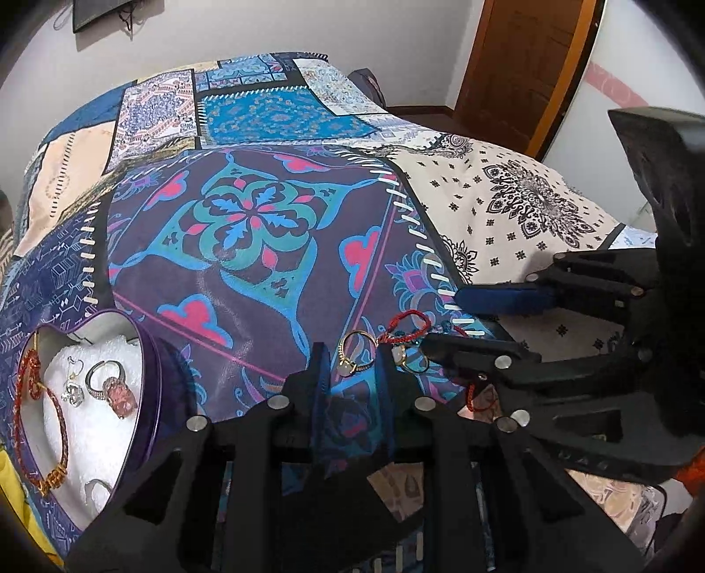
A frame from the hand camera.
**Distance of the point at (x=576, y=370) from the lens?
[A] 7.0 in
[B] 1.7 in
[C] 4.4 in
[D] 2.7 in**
D

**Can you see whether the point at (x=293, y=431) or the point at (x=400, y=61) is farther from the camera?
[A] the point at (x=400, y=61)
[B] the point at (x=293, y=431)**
A

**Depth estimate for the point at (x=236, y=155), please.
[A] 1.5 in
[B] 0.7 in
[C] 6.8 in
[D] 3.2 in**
C

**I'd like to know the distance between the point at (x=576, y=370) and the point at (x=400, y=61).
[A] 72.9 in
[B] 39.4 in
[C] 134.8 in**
A

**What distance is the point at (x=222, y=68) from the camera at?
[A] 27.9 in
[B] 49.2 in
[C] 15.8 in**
C

